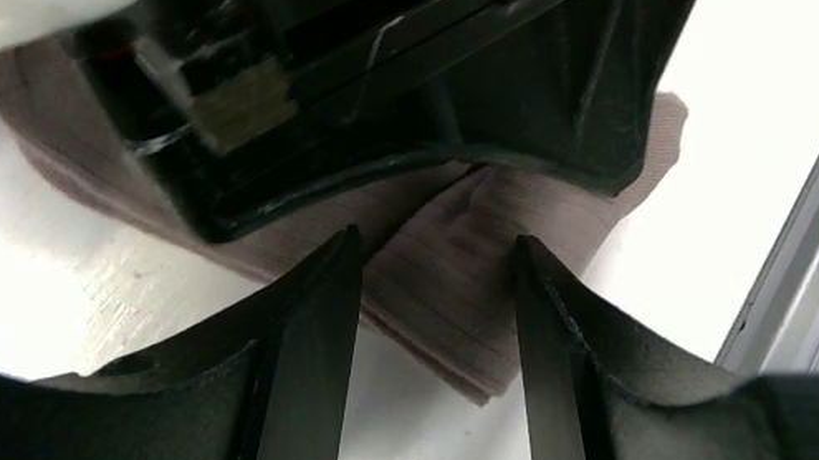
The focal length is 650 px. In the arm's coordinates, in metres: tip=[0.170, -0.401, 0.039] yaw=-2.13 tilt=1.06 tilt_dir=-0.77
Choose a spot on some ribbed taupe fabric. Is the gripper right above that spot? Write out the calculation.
Ribbed taupe fabric: at (440, 227)
Going straight down, the gripper lands at: (424, 246)
Gap right in the image ≈ 0.005 m
Gap up in the image ≈ 0.005 m
Image right, in the arm's axes = (cos(yaw), sin(yaw)) = (cos(-2.13), sin(-2.13)) = (-0.531, -0.848)
Image up, in the arm's axes = (-sin(yaw), cos(yaw)) = (0.848, -0.531)
Move = gap right * image right + gap up * image up = 0.005 * (-0.531, -0.848) + 0.005 * (0.848, -0.531) = (0.002, -0.007) m
Target = tip + move = (0.170, -0.401) + (0.002, -0.007) = (0.172, -0.408) m
Length of the move = sqrt(0.002^2 + (-0.007)^2) = 0.007 m
Lined up (within 0.02 m)? 0.007 < 0.02, so yes
